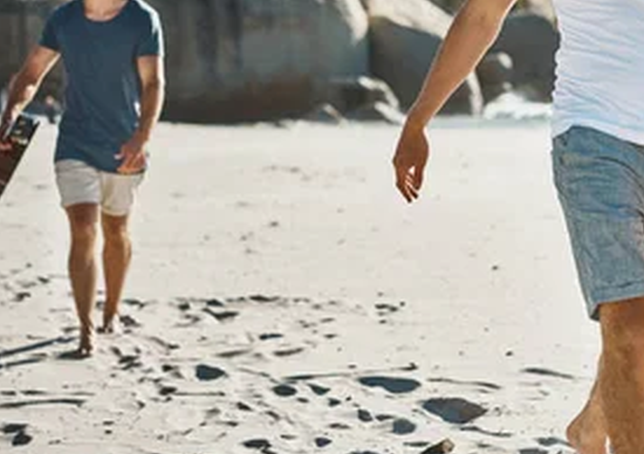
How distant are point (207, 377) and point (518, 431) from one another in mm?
1341

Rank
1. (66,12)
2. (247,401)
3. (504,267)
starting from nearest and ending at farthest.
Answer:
(247,401), (66,12), (504,267)

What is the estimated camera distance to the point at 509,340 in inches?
228

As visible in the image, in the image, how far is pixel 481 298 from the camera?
670 centimetres

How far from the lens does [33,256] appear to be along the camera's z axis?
27.2ft

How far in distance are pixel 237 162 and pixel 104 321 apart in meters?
7.62

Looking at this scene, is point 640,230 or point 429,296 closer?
point 640,230

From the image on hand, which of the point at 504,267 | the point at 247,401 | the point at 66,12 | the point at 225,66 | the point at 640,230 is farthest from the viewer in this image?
the point at 225,66

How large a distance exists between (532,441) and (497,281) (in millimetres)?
2856

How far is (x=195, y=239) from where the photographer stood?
29.2ft

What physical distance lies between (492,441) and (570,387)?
74cm

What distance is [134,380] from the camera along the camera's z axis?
5246 millimetres

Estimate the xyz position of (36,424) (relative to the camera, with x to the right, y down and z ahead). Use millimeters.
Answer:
(-944, 652, 4638)

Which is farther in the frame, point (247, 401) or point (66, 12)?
point (66, 12)

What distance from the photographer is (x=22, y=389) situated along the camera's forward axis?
202 inches

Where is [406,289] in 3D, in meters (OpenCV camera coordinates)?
(0.43, 0.32, 6.99)

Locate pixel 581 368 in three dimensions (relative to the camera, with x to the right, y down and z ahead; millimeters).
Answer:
(1004, 547, 5264)

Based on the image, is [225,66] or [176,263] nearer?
[176,263]

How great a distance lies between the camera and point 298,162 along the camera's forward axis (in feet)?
45.2

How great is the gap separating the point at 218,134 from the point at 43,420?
42.2ft

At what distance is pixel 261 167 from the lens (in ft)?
43.8

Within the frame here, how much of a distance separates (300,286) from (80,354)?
1.72 metres

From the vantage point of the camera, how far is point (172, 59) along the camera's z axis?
2141cm
